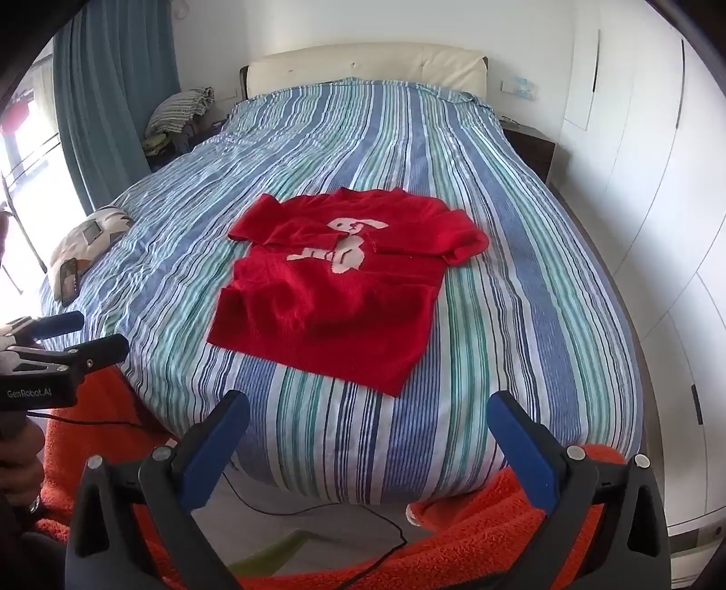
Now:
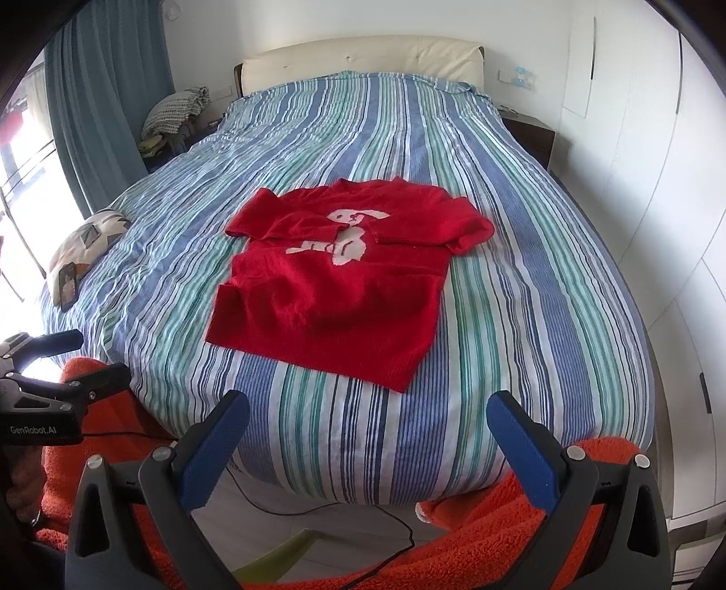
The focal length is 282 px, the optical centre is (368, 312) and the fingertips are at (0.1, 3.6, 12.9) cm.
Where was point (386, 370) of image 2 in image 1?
[380, 375]
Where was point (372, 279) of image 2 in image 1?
[369, 288]
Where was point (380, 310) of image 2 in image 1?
[376, 317]
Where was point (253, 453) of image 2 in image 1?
[251, 452]
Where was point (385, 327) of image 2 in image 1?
[380, 334]
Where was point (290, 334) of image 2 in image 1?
[289, 338]
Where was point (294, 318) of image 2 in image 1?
[293, 323]
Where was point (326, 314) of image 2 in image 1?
[324, 320]
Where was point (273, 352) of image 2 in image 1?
[272, 355]
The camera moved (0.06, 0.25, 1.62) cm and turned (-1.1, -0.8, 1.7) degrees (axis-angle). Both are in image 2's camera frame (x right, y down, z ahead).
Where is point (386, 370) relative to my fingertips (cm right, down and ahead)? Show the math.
Match in image 1: (380, 375)
Lens distortion: small
With the camera's turn undone = (380, 375) rotated by (1.1, 0.8, -1.7) degrees = (386, 369)
Parallax in y = 369 - 370 = -1 px, too small to triangulate
Depth ≈ 30.6 cm
Right of the camera ≈ 2.0 cm
Down from the camera ≈ 6.5 cm
From the fingertips = (right, down, depth) - fingertips = (2.0, 6.5, 30.6) - (0.1, 3.6, 12.9) = (1.9, 2.9, 17.7) cm
Between the fingers? no
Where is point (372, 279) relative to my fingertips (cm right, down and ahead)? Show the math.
Match in image 1: (369, 288)
Lens distortion: small
With the camera's turn undone = (369, 288) rotated by (1.1, 0.8, -1.7) degrees = (372, 282)
Parallax in y = 282 - 279 = 3 px, too small to triangulate
Depth ≈ 38.1 cm
Right of the camera = (x - centre x) · depth / focal length = (372 - 368) · 38.1 / 282 = 0.5 cm
Down from the camera = (y - centre y) · depth / focal length = (279 - 312) · 38.1 / 282 = -4.5 cm
From the fingertips = (right, down, depth) - fingertips = (0.5, -4.5, 38.1) - (0.1, 3.6, 12.9) = (0.4, -8.1, 25.2) cm
Between the fingers? no
